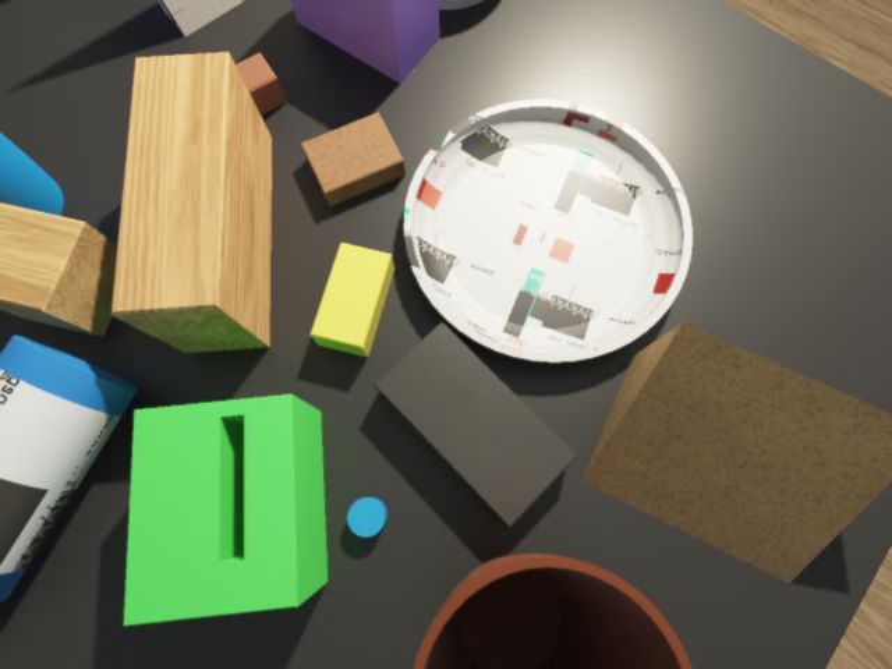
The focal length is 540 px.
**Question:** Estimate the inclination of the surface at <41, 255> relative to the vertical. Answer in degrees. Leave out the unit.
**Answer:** 90

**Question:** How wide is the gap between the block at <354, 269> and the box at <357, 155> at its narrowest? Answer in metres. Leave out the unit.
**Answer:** 0.04

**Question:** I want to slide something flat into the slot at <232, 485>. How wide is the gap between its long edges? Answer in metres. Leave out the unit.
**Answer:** 0.01

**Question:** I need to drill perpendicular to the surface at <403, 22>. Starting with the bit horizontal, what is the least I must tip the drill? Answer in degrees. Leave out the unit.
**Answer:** 0

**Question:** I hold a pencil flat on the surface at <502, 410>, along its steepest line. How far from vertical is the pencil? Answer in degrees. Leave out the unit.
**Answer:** 90

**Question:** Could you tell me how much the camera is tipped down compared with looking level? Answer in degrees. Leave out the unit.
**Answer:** 75

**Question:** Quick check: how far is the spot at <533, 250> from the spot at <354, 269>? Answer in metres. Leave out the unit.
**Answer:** 0.11

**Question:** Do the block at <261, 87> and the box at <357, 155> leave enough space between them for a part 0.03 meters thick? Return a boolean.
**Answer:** true

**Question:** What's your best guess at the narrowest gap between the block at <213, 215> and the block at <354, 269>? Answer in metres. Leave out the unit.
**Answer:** 0.03

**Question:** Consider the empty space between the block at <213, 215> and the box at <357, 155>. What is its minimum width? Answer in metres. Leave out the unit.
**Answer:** 0.02

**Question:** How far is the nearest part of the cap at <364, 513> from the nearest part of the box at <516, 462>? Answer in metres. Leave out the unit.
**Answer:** 0.04

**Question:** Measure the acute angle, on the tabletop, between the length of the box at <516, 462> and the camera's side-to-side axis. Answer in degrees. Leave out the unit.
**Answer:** 46

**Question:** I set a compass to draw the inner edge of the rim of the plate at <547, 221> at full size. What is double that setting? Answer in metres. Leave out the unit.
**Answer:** 0.16

